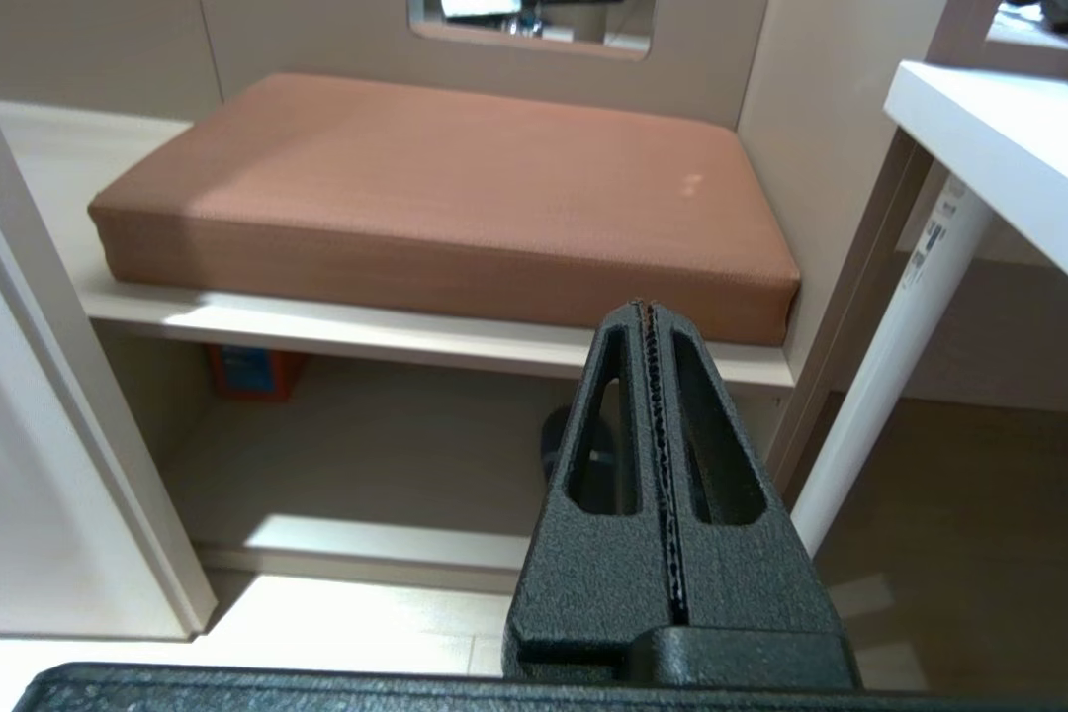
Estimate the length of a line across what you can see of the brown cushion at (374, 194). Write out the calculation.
Real size ≈ 64.7 cm
Edges: (132, 169), (781, 236)
Size in the image = √((781 - 132)² + (236 - 169)²) = 652 px
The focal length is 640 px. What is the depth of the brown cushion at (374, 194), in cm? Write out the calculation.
Depth = focal length × real size / size in the image = 640 × 64.7 / 652 = 63.5 cm
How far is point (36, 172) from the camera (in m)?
0.76
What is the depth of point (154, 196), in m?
0.57
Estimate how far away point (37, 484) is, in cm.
57.2
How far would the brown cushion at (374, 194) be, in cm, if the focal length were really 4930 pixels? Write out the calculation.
Depth = focal length × real size / size in the image = 4930 × 64.7 / 652 = 489.2 cm
